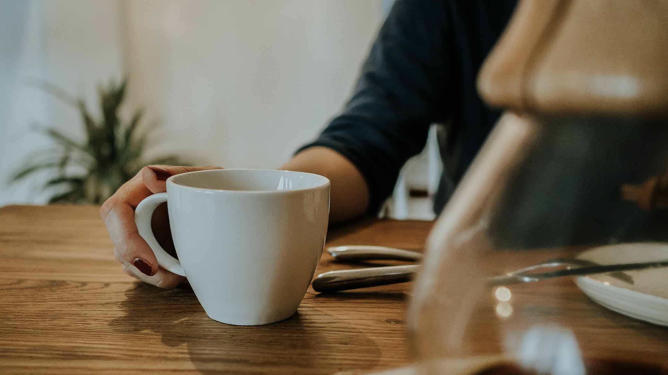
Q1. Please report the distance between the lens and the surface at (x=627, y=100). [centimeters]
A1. roughly 20 cm

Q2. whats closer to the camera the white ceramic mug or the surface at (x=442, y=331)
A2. the surface at (x=442, y=331)

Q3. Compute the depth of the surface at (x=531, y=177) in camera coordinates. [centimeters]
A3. roughly 24 cm

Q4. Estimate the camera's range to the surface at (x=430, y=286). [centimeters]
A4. roughly 24 cm

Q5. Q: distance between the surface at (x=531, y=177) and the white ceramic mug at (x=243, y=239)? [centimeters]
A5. roughly 15 cm

